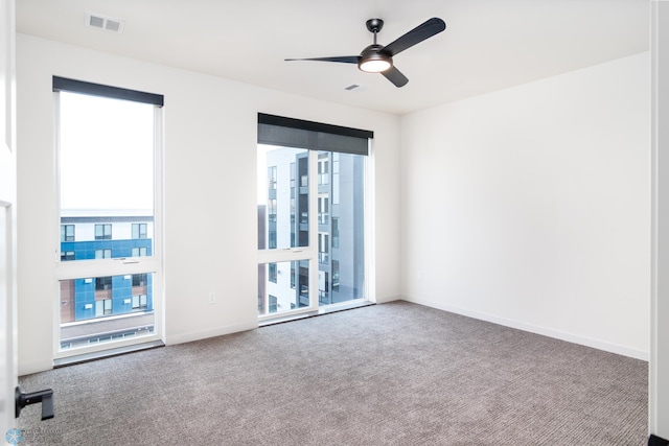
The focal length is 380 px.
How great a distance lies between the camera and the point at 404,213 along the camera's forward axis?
5.61 meters

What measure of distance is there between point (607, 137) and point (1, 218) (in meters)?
4.33

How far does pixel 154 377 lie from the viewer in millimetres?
3021

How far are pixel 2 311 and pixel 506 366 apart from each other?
3.44 metres

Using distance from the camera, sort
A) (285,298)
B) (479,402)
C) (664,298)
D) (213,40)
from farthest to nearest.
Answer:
1. (285,298)
2. (213,40)
3. (479,402)
4. (664,298)

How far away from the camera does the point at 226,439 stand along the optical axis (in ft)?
7.29

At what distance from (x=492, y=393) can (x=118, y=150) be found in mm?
3825

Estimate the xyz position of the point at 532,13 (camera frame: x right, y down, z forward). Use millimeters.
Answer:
(1378, -1462, 2676)

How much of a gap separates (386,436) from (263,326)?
7.79ft

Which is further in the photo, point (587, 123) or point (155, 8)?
point (587, 123)

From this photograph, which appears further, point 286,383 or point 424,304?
point 424,304

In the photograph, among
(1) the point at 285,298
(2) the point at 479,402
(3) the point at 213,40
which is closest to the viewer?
(2) the point at 479,402

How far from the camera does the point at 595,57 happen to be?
3.44 meters

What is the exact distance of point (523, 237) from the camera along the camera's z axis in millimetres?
4227

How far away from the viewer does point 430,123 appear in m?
5.20

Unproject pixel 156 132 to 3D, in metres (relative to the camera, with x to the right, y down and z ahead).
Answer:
(-1.76, -0.90, 3.80)

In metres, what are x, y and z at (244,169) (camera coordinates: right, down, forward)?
(-1.00, -0.59, 4.23)

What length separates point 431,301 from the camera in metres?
5.23

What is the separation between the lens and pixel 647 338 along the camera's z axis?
11.1 ft

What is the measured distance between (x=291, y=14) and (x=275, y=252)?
2667 millimetres

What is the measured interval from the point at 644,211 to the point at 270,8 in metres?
3.52

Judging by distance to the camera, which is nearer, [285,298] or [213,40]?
[213,40]

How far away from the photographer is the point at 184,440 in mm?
2213
